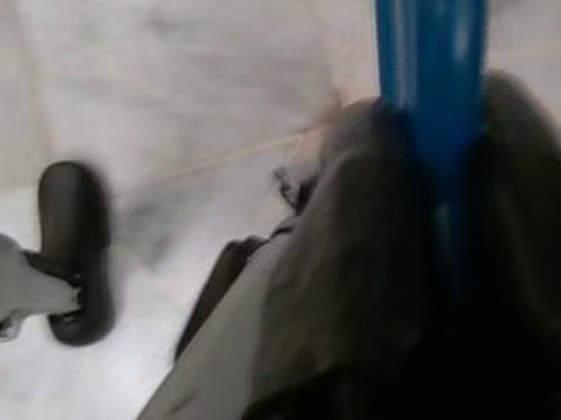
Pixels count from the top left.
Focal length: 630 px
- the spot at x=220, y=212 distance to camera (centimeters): 67.9
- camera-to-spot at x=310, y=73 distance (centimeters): 64.6
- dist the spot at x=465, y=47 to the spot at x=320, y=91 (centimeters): 59.0
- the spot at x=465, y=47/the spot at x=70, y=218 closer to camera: spot at x=465, y=47
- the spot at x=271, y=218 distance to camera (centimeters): 67.3
